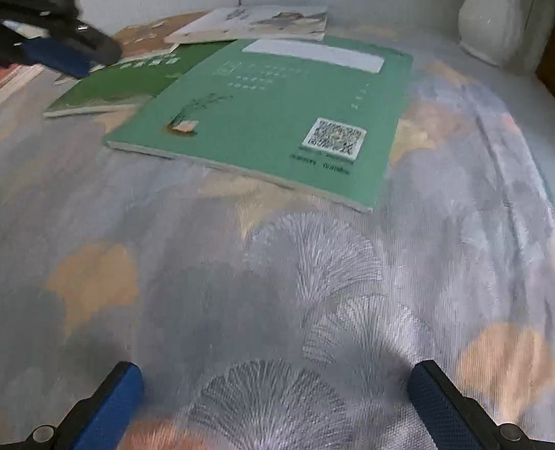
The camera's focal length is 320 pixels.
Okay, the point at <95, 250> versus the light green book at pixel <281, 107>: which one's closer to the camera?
point at <95, 250>
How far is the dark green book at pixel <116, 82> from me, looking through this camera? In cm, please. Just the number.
24.3
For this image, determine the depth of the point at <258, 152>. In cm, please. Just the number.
15.9
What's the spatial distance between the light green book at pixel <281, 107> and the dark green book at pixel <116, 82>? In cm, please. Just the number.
17.1
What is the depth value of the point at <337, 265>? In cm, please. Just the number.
12.4
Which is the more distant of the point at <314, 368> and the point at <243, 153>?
point at <243, 153>
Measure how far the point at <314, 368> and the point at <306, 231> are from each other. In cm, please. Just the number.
5.7
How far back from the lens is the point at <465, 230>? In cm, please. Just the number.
13.3
